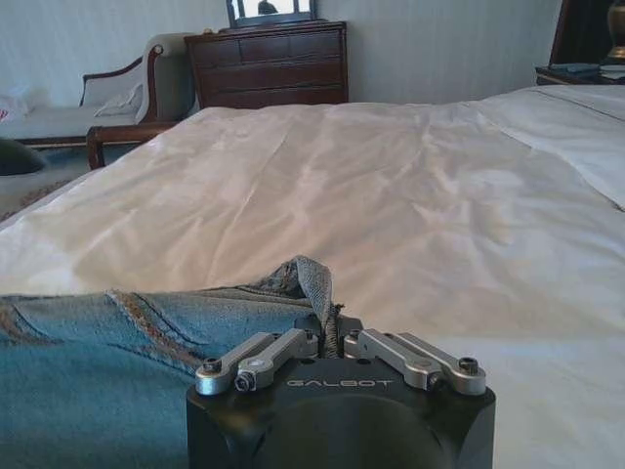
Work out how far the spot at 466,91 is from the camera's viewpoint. Approx. 3.21 meters
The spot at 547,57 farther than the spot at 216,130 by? Approx. 1.81 meters
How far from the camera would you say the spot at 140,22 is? Approx. 3.18 meters
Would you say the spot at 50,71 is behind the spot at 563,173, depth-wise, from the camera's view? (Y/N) Y
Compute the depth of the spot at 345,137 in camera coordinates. Approx. 1.05 meters
